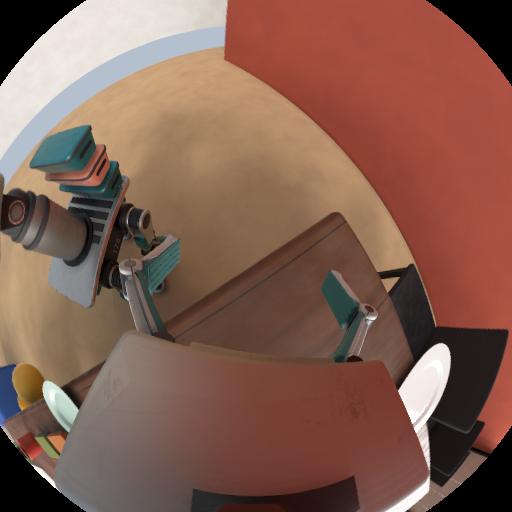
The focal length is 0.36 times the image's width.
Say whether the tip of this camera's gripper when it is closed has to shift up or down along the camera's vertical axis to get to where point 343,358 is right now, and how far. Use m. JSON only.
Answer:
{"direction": "down", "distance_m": 0.042}

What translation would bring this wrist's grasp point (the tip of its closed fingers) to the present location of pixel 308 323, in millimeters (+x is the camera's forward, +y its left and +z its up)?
(59, -72, -82)

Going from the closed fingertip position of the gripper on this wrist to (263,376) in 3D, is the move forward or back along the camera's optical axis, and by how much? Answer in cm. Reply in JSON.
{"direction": "back", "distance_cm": 12.9}

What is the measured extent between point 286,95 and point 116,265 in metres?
2.05

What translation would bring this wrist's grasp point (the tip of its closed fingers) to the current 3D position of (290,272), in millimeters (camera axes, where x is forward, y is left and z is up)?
(69, -47, -13)

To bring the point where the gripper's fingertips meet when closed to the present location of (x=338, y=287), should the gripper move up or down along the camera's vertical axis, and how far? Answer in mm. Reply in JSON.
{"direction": "down", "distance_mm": 18}

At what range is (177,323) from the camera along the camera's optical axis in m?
0.21

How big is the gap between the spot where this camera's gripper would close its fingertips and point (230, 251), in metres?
0.91

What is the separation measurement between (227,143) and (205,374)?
4.828ft

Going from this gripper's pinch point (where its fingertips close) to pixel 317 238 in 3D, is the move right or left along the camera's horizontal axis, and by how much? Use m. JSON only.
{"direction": "right", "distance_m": 0.089}

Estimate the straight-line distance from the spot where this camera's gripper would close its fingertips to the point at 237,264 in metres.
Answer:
0.89

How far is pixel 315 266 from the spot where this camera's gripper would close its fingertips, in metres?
0.11

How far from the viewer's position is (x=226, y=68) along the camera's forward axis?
146.2cm

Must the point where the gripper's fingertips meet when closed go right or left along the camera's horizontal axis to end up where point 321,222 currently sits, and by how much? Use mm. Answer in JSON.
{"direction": "right", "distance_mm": 101}

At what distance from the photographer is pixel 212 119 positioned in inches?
48.88

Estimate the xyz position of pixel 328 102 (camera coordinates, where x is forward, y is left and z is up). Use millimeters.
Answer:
(1096, -611, 1293)

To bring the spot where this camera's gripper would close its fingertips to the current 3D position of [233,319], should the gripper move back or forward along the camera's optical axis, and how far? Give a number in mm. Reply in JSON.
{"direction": "forward", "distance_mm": 49}

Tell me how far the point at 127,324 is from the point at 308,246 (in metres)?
1.17

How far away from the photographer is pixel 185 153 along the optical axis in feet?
3.77

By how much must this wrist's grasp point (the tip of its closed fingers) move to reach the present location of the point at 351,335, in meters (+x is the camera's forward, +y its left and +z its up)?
(-0.082, -0.057, -0.037)
